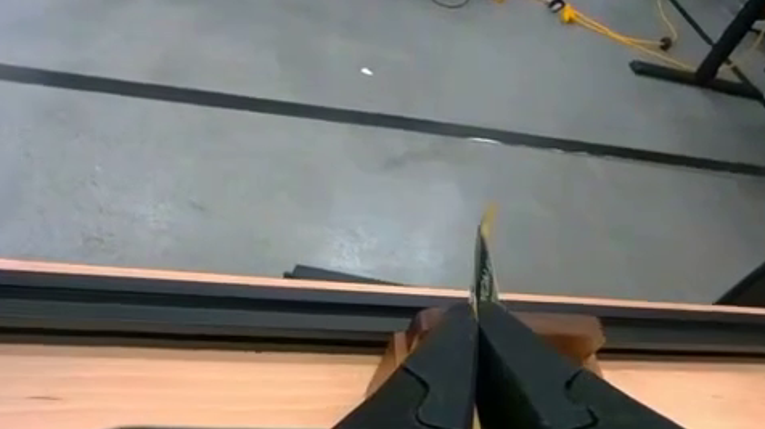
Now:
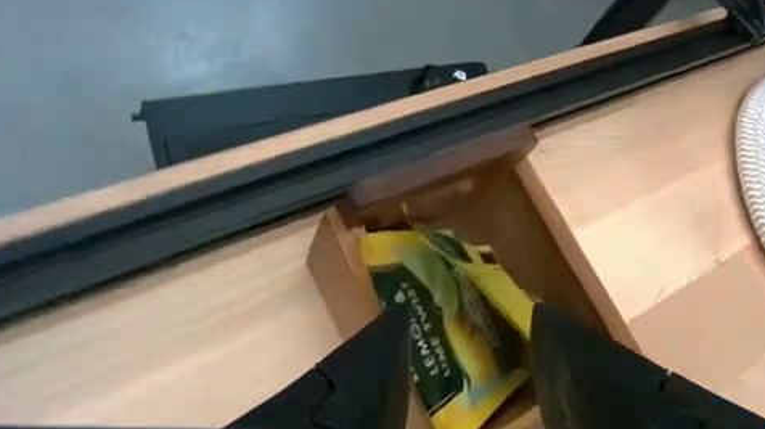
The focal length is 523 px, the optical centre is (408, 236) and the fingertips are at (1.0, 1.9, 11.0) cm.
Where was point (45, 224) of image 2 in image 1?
[183, 279]
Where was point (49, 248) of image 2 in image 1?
[176, 293]
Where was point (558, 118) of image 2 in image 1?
[646, 353]
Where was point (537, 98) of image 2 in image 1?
[626, 326]
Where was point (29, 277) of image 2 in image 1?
[151, 306]
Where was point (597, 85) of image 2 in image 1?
[693, 334]
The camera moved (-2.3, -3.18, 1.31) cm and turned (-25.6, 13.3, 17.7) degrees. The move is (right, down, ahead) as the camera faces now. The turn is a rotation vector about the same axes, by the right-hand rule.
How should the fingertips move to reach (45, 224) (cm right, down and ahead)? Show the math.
Match in image 1: (183, 279)
Lens distortion: small
Corrected for the turn = (183, 279) rotated by (25.6, -13.3, -17.7) degrees = (-2, 132)
Disparity in y = 132 - 224 = -92 px
Pixels from centre = 132 - 236 = -104 px
Depth = (focal length × move down - pixels from centre × move ahead) / disparity = (523 × (-3.18) - (-104) × 1.31) / (-92) = (-1663.14 - (-136.24)) / (-92) = -1526.9 / (-92) = 16.6 cm
Right of the camera ≈ -11.7 cm
Down from the camera ≈ -0.4 cm
Offset = (right, down, depth) - fingertips = (-11.7, -0.4, 16.6) - (1.0, 1.9, 11.0) = (-12.7, -2.3, 5.6) cm
Between the fingers? no
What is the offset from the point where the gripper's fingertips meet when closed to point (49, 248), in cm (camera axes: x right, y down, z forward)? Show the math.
Match in image 1: (176, 293)
Lens distortion: small
Corrected for the turn = (176, 293) rotated by (25.6, -13.3, -17.7) degrees = (0, 150)
Disparity in y = 150 - 248 = -98 px
Pixels from centre = 150 - 236 = -86 px
Depth = (focal length × move down - pixels from centre × move ahead) / disparity = (523 × (-3.18) - (-86) × 1.31) / (-98) = (-1663.14 - (-112.66)) / (-98) = -1550.48 / (-98) = 15.8 cm
Right of the camera ≈ -11.0 cm
Down from the camera ≈ 0.4 cm
Offset = (right, down, depth) - fingertips = (-11.0, 0.4, 15.8) - (1.0, 1.9, 11.0) = (-12.0, -1.5, 4.8) cm
Between the fingers? no
